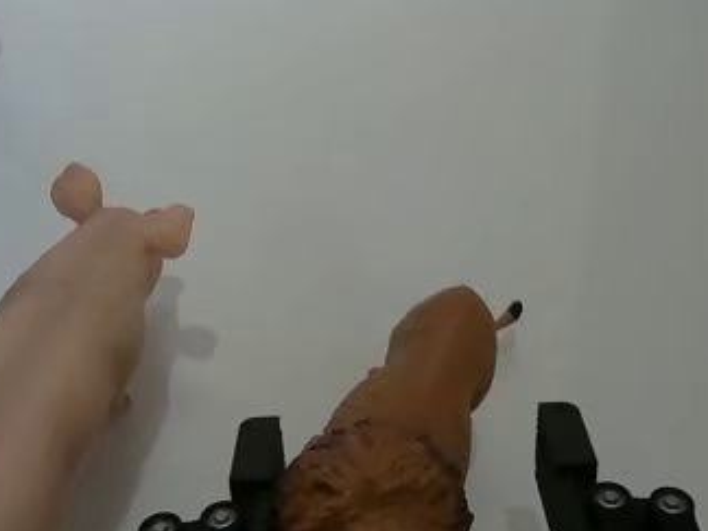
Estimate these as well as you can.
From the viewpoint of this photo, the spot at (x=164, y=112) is 10.2 in away.
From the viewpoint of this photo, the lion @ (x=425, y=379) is 6.4 in away.
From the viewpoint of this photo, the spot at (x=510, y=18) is 13.0 in away.
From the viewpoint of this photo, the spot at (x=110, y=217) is 7.0 in away.
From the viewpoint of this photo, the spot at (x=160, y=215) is 7.0 in away.
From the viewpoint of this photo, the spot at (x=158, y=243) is 7.0 in away.
